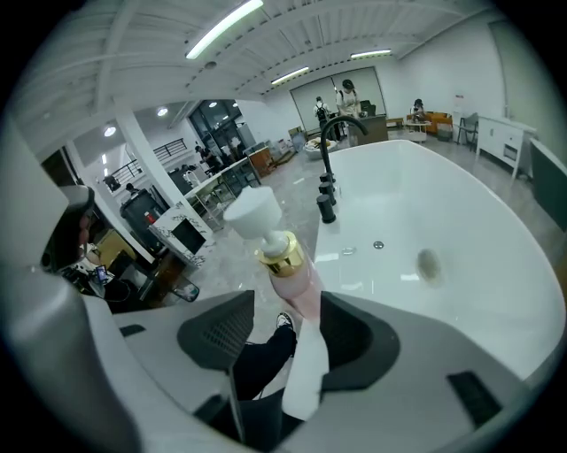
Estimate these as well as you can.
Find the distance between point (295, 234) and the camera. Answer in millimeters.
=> Around 1331 millimeters.
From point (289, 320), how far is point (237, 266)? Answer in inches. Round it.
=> About 32 inches.
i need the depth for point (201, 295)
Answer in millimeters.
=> About 1184 millimeters from the camera.
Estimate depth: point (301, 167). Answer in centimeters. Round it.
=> About 308 centimeters.
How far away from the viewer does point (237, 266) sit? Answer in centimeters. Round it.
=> The camera is 131 centimeters from point (237, 266).
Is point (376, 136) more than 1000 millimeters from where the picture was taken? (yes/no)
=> yes
